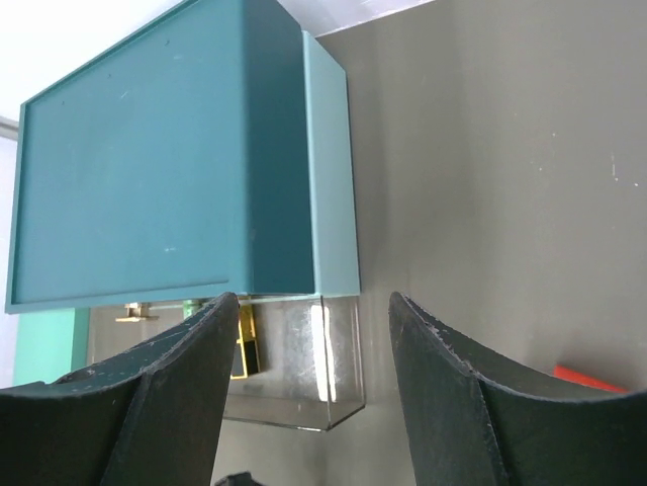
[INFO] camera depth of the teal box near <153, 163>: 30.6 cm
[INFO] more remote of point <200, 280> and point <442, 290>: Point <442, 290>
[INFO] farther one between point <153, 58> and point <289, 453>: Point <289, 453>
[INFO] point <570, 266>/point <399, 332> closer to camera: Point <399, 332>
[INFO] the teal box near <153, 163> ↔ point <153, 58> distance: 9.0 cm
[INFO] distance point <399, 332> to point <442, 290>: 22.4 cm
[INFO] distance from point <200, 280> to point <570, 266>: 26.9 cm
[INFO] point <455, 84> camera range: 35.4 cm
